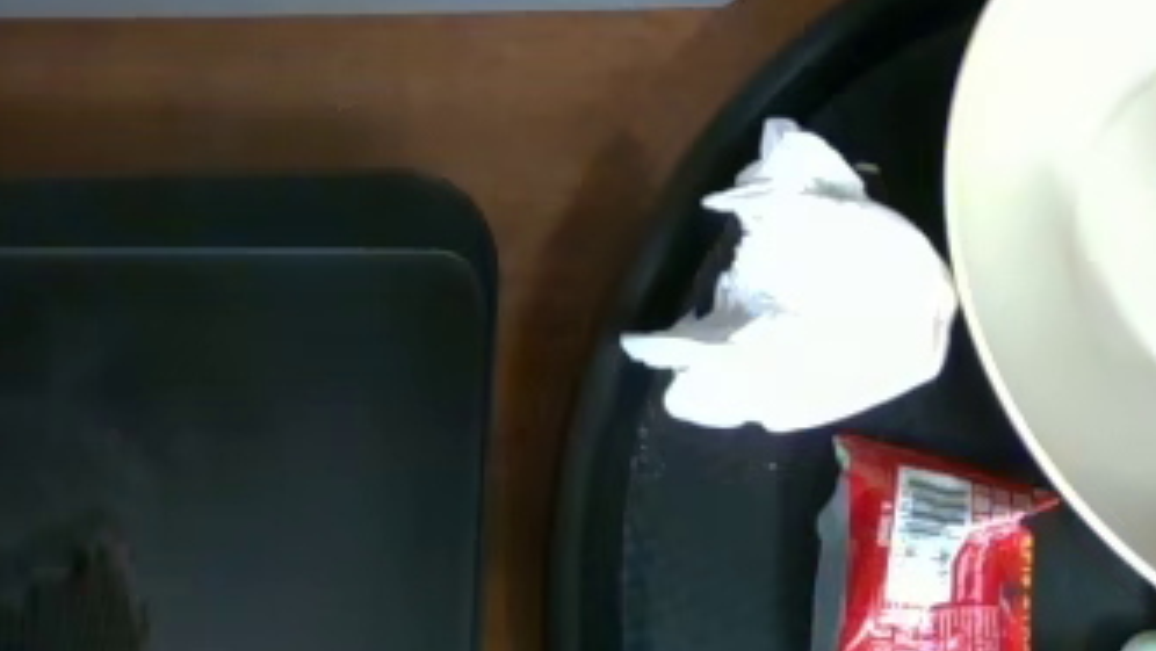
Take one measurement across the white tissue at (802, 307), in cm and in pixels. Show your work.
Actual size: about 6.6 cm
Endpoints: (707, 425), (883, 209)
Size in the image = sqrt((883 - 707)^2 + (425 - 209)^2) = 279 px
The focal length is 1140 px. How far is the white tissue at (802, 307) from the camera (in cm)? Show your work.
Distance from the camera = focal length * actual size / size in the image = 1140 * 6.6 / 279 = 27.0 cm
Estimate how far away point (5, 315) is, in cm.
29.8
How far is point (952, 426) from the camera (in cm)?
28.7
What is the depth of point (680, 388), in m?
0.265
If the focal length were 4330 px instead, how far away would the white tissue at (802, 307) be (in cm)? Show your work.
Distance from the camera = focal length * actual size / size in the image = 4330 * 6.6 / 279 = 102.4 cm
